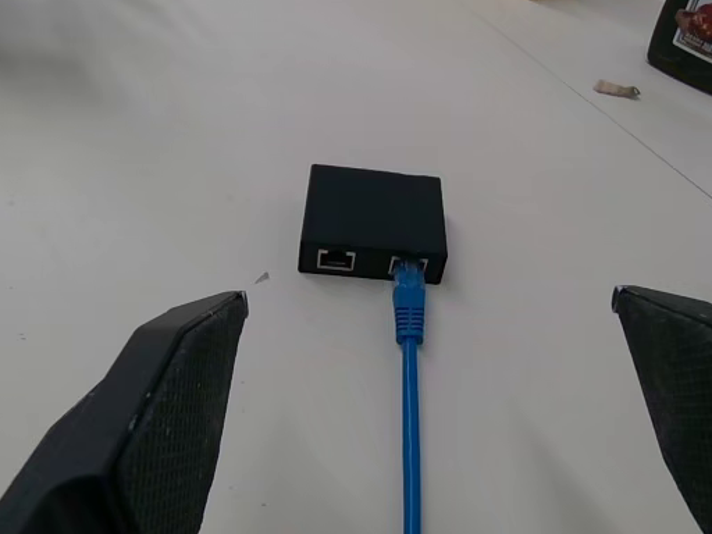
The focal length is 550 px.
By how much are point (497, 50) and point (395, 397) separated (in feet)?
0.88

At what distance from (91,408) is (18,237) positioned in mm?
180

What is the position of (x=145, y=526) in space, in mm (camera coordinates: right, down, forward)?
(-24, 29, 63)

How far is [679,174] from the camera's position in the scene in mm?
290

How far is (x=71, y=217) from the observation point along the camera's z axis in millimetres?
221

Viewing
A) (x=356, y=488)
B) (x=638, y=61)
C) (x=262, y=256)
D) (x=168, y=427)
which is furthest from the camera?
(x=638, y=61)

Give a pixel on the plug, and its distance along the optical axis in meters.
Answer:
(410, 296), 0.197 meters

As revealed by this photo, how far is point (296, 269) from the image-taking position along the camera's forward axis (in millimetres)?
216

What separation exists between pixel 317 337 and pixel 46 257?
4.18 inches

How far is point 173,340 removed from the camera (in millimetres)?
75

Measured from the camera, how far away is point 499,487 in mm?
167

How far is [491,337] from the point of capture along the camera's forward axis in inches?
7.97

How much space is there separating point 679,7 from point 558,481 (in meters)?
0.32

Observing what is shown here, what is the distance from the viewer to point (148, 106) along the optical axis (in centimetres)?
27.1

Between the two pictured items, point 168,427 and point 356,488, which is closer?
point 168,427

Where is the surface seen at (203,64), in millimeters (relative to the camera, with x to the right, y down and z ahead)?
(-84, -111, 302)

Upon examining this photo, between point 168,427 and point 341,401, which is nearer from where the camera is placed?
point 168,427

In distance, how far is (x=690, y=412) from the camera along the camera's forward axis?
0.08 meters
